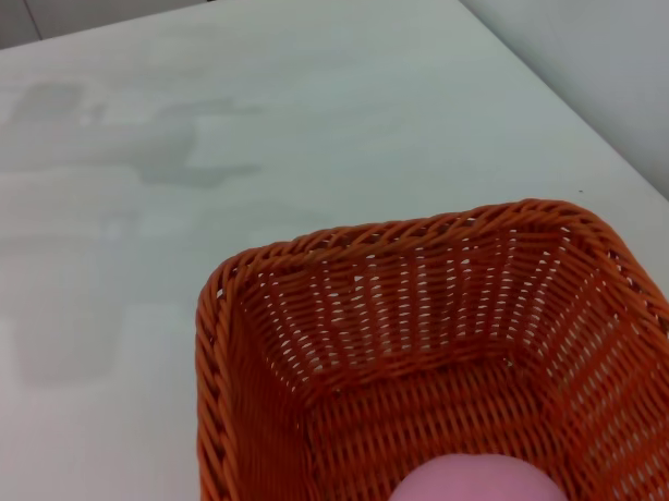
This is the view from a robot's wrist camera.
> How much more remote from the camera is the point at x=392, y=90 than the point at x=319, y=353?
approx. 241 mm
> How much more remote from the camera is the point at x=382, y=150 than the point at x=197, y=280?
approx. 83 mm
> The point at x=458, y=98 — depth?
approx. 582 mm
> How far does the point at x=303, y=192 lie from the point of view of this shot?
approx. 516 mm
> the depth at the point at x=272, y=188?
approx. 520 mm
